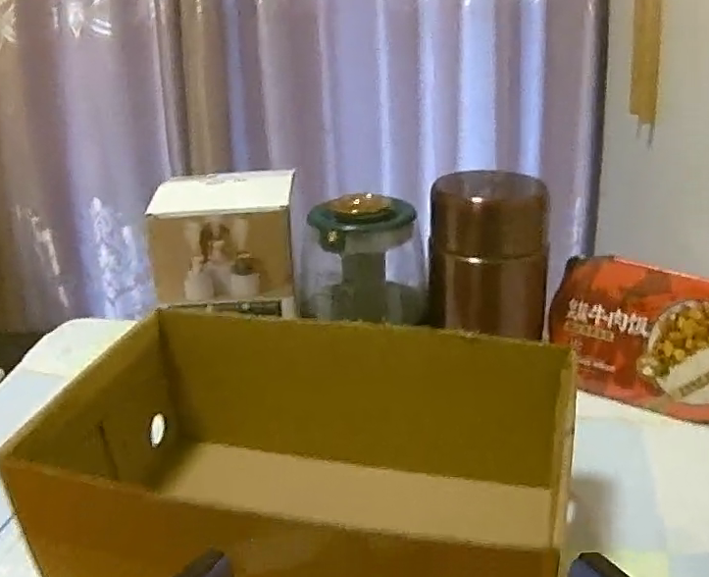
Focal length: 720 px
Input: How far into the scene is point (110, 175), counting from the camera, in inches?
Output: 65.7 inches
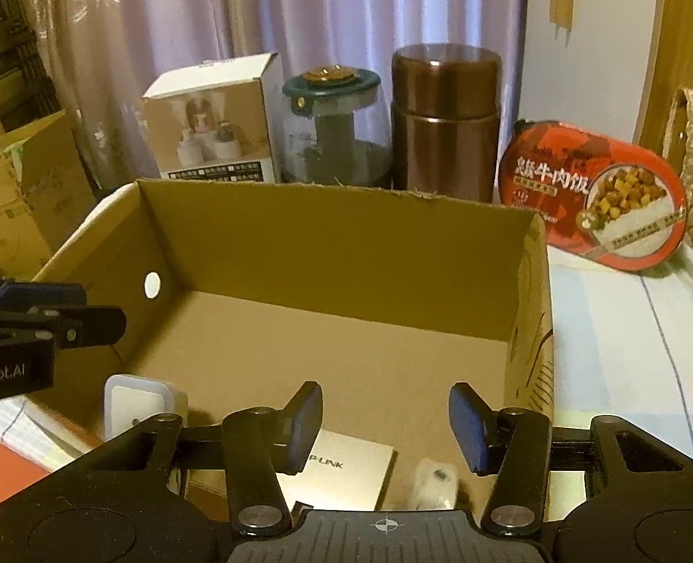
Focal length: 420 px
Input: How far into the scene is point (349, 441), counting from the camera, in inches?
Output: 11.0 inches
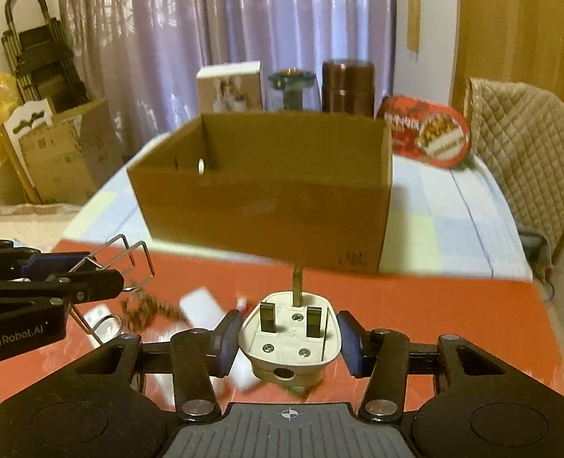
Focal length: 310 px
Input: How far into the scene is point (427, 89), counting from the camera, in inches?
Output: 30.9 inches
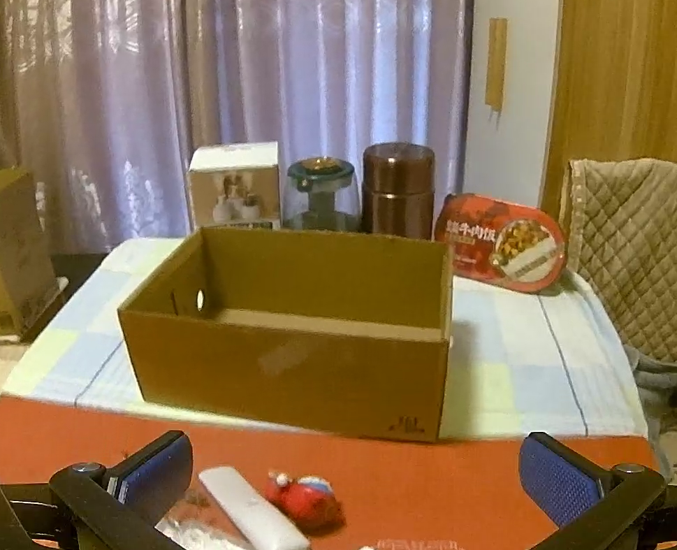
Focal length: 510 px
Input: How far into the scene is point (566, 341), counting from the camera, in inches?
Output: 25.5 inches
